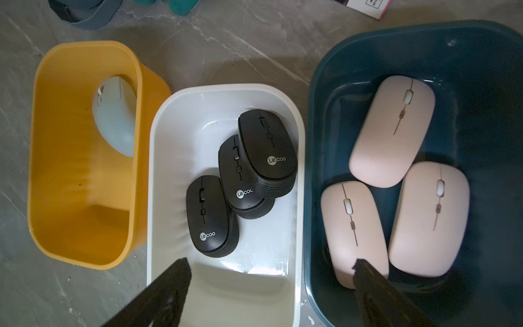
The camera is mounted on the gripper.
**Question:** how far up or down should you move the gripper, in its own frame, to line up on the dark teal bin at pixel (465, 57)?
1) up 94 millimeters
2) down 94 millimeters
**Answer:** 1)

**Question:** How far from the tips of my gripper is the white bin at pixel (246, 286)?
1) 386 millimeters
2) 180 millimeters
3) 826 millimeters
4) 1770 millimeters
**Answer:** 2)

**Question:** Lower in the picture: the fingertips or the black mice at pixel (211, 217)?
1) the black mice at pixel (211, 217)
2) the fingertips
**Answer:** 2)

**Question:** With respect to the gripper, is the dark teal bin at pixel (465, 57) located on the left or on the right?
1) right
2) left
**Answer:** 1)

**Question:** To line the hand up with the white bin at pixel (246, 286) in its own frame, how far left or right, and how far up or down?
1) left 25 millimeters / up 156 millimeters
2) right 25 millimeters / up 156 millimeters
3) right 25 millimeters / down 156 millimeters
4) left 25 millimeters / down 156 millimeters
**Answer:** 4)

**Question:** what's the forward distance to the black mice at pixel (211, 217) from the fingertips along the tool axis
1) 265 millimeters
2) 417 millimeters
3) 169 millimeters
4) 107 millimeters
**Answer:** 4)

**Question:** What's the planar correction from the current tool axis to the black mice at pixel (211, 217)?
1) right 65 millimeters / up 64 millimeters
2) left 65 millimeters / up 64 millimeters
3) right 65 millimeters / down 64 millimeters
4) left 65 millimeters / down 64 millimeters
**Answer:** 4)

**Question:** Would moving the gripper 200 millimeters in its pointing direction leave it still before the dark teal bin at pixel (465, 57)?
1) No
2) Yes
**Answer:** 1)

